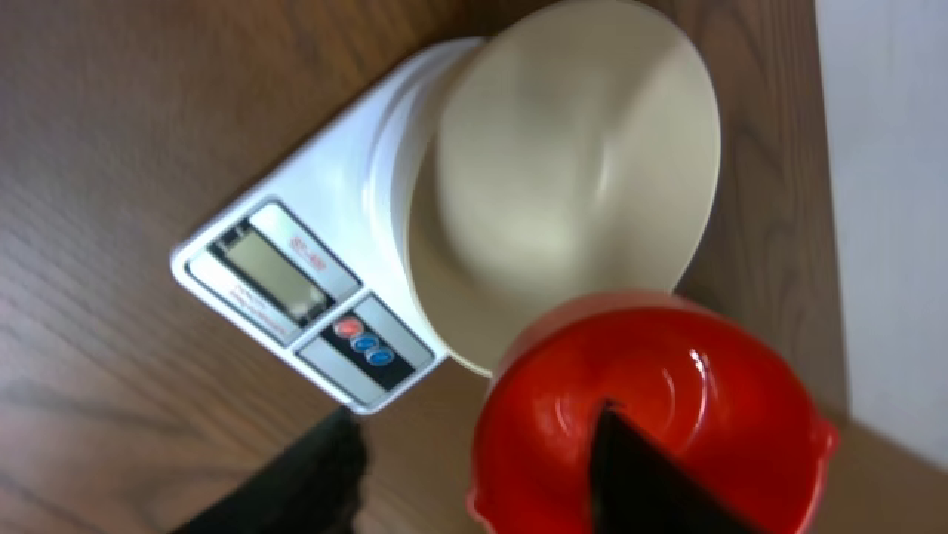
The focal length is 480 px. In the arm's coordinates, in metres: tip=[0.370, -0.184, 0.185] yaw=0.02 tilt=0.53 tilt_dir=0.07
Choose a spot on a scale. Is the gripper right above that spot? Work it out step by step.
Scale: at (291, 261)
Where the gripper would land: (295, 207)
Gap right in the image ≈ -0.006 m
Gap up in the image ≈ -0.029 m
Image right, in the arm's axes = (cos(yaw), sin(yaw)) = (cos(0.02), sin(0.02)) = (1.000, 0.020)
Image up, in the arm's axes = (-sin(yaw), cos(yaw)) = (-0.020, 1.000)
Move = gap right × image right + gap up × image up = -0.006 × (1.000, 0.020) + (-0.029) × (-0.020, 1.000) = (-0.005, -0.029) m
Goal = tip + move = (0.370, -0.184) + (-0.005, -0.029) = (0.365, -0.213) m
Length of the move = √((-0.005)² + (-0.029)²) = 0.029 m
Lined up (within 0.02 m)? 0.029 ≥ 0.02, so no
